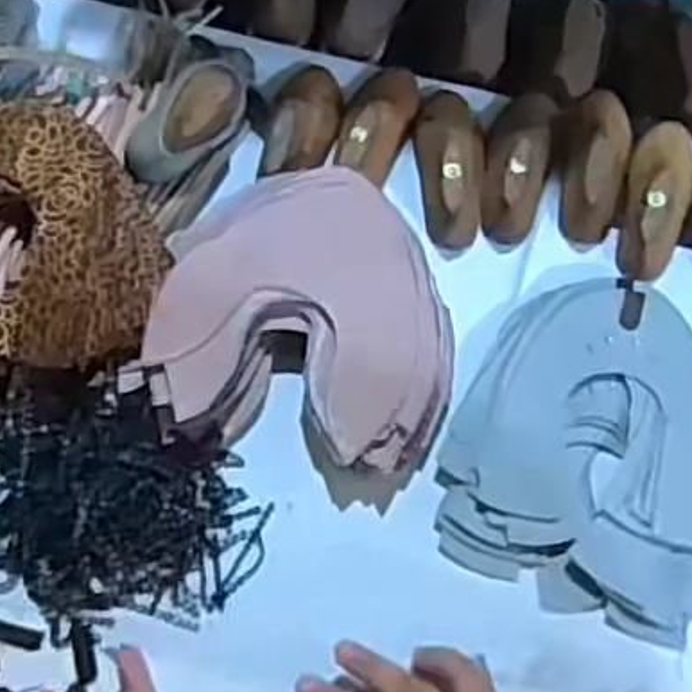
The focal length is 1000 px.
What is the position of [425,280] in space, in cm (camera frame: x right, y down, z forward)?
(5.3, -4.4, 66.0)

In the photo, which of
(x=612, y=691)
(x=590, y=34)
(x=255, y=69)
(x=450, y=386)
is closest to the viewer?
(x=612, y=691)

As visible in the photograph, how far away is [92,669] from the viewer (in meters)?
0.609

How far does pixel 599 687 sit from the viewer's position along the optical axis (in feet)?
1.972

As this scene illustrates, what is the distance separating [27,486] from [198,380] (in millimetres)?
115

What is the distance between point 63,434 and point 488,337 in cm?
27.6

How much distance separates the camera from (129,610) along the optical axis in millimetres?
622

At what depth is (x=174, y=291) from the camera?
645 mm

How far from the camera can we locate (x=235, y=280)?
2.137 ft

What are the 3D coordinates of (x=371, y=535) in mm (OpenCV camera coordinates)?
(18, 114, 641)

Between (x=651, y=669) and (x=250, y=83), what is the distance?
49.9 cm

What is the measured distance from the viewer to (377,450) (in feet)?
2.022

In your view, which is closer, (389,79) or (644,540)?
(644,540)

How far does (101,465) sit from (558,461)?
0.282 metres

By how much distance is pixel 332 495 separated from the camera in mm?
651

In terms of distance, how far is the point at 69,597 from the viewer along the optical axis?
0.623 m

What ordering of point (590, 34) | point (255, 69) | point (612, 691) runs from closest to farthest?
point (612, 691) → point (255, 69) → point (590, 34)

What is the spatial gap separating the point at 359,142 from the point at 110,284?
0.201 m

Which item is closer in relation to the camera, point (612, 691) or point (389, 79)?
point (612, 691)

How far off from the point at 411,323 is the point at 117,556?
0.221m

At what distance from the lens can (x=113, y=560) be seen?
624 mm

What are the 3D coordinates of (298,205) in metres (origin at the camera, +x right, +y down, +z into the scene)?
(-0.031, -0.096, 0.673)

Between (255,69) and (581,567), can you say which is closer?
(581,567)
